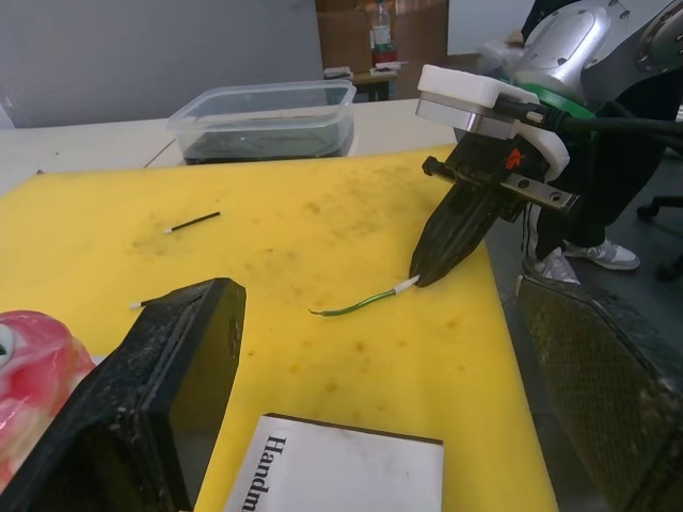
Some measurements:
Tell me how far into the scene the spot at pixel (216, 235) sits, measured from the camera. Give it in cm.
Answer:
31.8 centimeters.
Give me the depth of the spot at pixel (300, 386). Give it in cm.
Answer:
20.1 centimeters.
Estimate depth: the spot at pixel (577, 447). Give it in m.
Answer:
0.076 meters.
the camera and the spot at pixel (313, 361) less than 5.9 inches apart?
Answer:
No.
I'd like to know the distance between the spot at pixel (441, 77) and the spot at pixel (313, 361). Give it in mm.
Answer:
151 millimeters.
